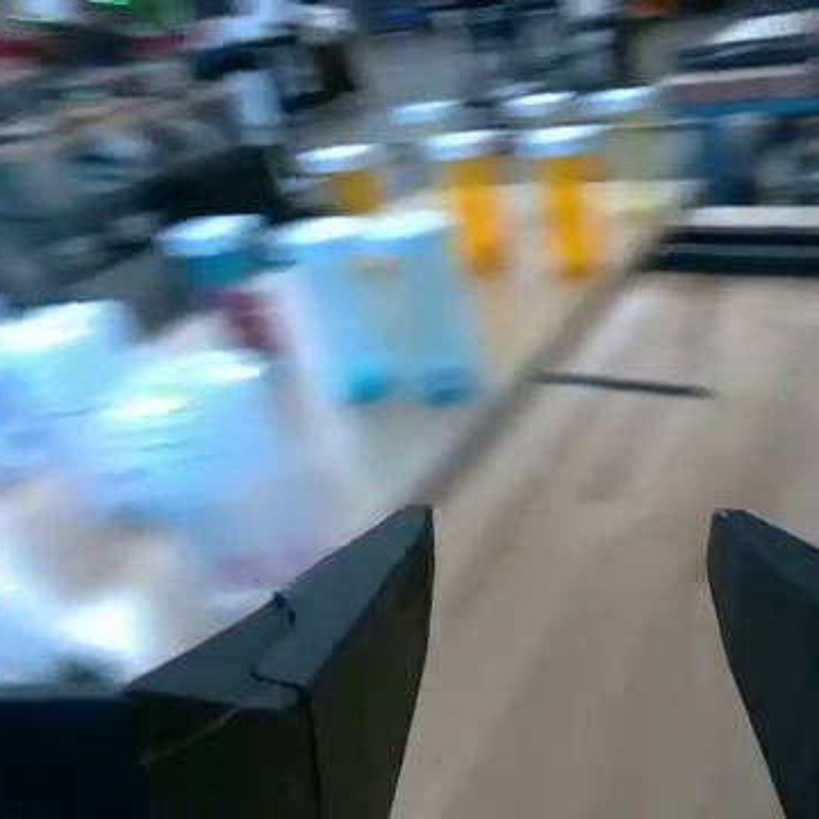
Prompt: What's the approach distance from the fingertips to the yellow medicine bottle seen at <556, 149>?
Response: 227 mm

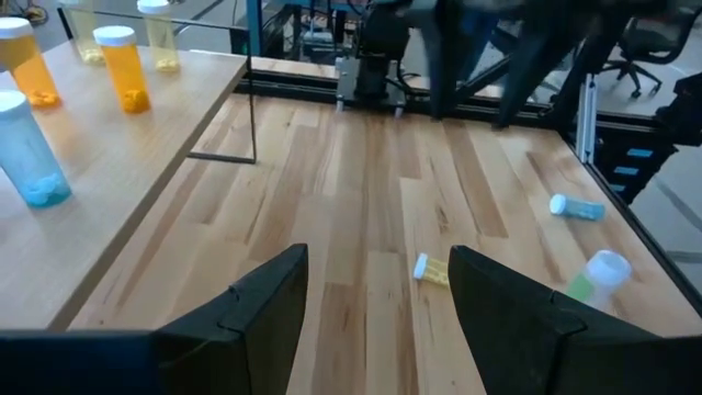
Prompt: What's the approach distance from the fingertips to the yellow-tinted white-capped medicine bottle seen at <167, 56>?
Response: 287 mm

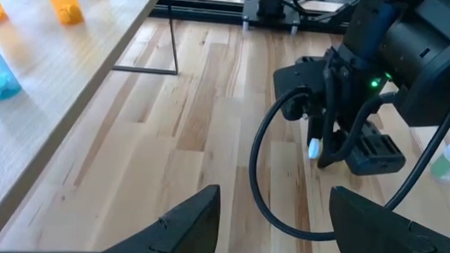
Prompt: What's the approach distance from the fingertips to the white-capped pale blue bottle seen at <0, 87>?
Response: 95 mm

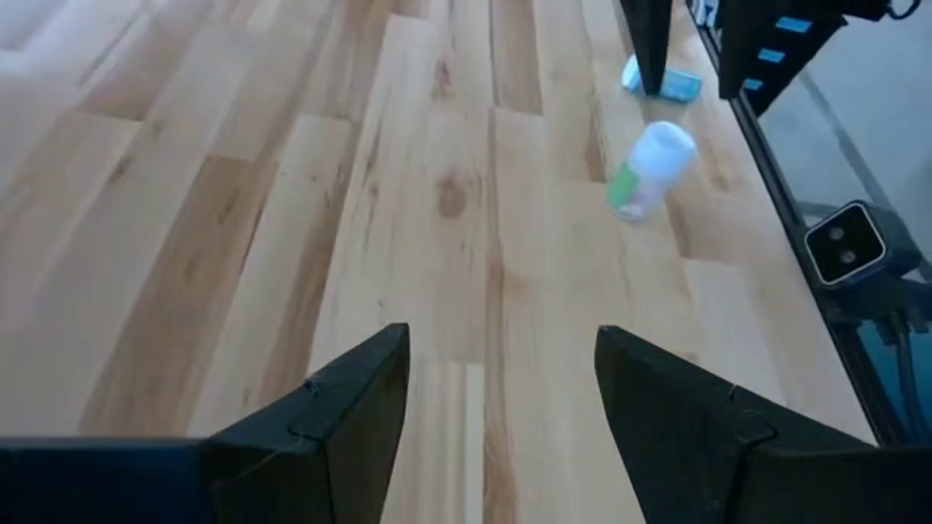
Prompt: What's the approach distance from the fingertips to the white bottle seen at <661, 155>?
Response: 189 mm

